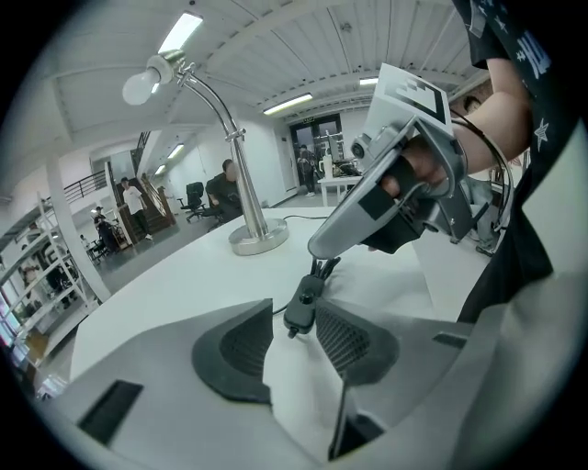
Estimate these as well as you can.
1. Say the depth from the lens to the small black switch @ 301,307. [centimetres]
It's 12.5 centimetres away.
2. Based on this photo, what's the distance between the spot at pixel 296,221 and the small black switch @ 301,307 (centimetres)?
It comes to 31.7 centimetres.
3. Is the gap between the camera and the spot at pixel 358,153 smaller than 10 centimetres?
no
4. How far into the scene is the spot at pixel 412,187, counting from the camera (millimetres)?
The depth is 82 millimetres.
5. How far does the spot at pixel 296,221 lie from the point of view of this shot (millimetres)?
About 423 millimetres.
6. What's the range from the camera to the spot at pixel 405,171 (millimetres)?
Depth: 81 millimetres.
